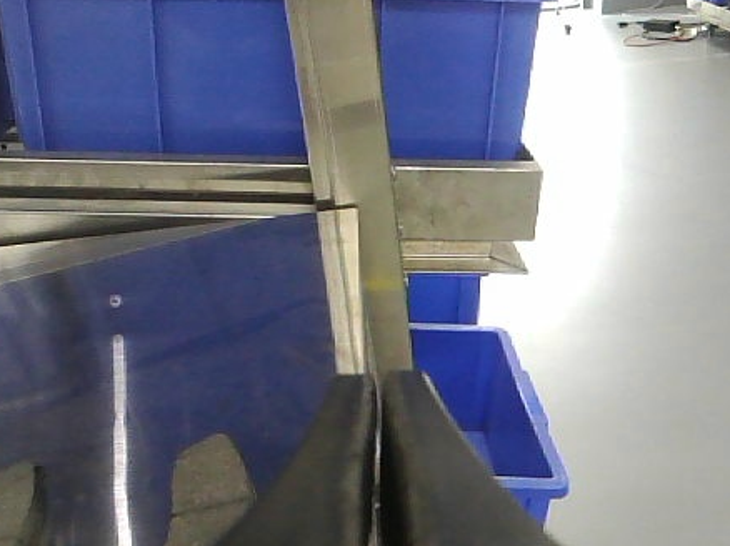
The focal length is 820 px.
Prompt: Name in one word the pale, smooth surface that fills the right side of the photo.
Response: Floor

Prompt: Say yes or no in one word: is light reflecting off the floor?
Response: Yes

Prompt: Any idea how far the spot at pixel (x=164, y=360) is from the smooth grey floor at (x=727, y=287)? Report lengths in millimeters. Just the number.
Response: 2411

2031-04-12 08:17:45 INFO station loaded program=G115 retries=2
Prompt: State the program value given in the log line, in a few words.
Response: G115

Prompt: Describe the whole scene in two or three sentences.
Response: A metal frame stands in an indoor space with blue plastic bins on and below it, and a dark blue panel with cut-outs is at the left. Dark gripper fingers reach in from the bottom edge. A pale, shiny floor stretches off to the right, with some small items and wires in the far background.

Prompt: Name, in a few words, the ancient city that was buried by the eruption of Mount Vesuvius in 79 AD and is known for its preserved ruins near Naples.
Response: Pompeii

